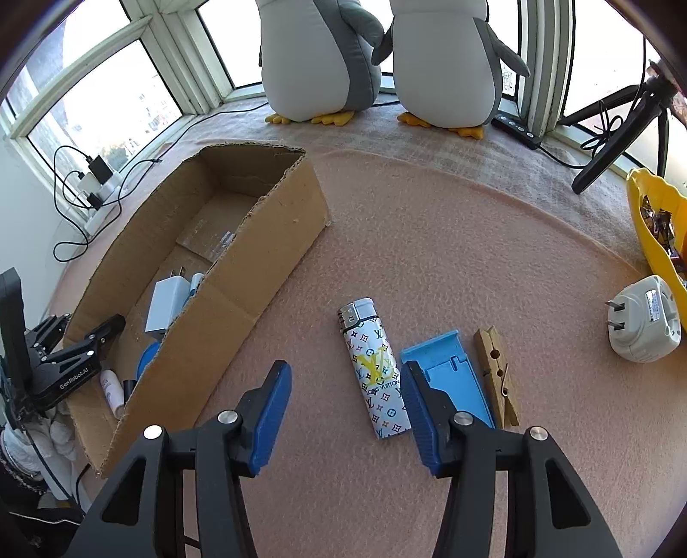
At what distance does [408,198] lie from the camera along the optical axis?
20.2cm

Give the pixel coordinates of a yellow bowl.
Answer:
[649,215]

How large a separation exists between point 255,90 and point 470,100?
18.96 inches

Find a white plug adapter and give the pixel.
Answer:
[644,326]

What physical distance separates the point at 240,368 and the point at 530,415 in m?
0.185

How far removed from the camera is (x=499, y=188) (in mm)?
193

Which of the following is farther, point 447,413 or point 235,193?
point 235,193

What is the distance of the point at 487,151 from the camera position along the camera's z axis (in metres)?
0.218

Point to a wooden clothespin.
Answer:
[496,378]

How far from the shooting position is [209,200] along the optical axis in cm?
25.3

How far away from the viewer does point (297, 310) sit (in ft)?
0.575

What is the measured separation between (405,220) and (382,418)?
140 mm

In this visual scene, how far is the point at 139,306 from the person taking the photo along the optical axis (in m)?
0.211

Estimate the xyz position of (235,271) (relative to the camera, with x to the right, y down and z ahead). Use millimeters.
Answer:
(-59, -15, 133)

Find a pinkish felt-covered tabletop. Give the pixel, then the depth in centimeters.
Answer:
[451, 258], 16.9 centimeters

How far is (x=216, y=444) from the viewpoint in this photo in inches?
2.38

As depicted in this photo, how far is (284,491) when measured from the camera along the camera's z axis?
123 mm

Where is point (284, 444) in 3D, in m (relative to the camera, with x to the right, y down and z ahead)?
(-0.036, 0.087, 0.137)

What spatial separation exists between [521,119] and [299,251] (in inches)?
12.90

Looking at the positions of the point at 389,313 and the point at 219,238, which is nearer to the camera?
the point at 389,313

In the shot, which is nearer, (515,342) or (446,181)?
(515,342)

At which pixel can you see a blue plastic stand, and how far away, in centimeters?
(447, 378), 13.3 centimeters

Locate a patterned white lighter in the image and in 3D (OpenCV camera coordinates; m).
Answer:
(374, 369), at (0.015, 0.038, 0.138)
